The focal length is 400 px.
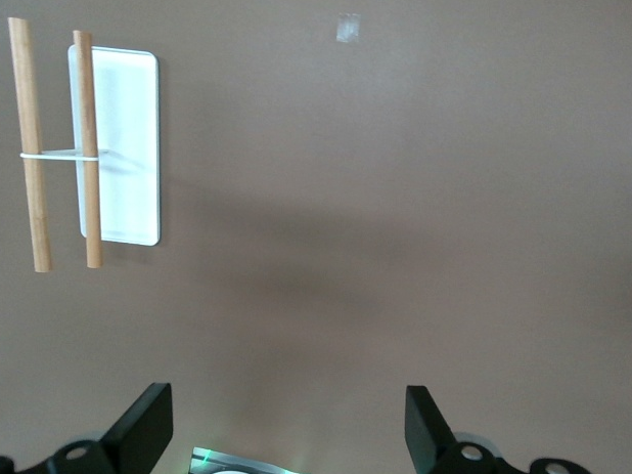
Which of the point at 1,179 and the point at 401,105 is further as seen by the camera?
the point at 1,179

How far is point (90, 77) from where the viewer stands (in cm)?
39.3

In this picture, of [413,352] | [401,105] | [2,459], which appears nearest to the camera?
[2,459]

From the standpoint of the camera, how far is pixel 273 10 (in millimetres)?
456

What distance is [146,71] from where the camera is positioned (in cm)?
47.5

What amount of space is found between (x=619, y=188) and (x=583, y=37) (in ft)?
0.609

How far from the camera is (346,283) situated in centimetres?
53.8

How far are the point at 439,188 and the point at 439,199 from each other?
13 mm

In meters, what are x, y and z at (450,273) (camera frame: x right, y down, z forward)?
(0.179, 0.049, 0.527)

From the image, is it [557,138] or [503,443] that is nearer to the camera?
[557,138]

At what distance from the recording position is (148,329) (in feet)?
1.879

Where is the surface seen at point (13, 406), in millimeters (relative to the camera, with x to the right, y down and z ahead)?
(-482, 271, 622)

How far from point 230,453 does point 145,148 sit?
0.479 m

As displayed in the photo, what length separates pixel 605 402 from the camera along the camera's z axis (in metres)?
0.566

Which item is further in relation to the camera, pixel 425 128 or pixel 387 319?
pixel 387 319

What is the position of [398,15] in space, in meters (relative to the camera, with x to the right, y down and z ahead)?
(0.093, -0.251, 0.451)

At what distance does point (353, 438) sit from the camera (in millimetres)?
605

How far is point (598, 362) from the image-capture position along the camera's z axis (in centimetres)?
55.0

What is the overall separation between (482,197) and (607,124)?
16.3 centimetres

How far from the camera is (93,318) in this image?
0.574m

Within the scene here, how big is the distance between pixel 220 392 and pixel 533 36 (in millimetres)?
624

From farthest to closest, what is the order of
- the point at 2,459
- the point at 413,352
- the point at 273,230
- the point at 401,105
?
the point at 413,352, the point at 273,230, the point at 401,105, the point at 2,459

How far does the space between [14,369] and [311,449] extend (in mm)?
477
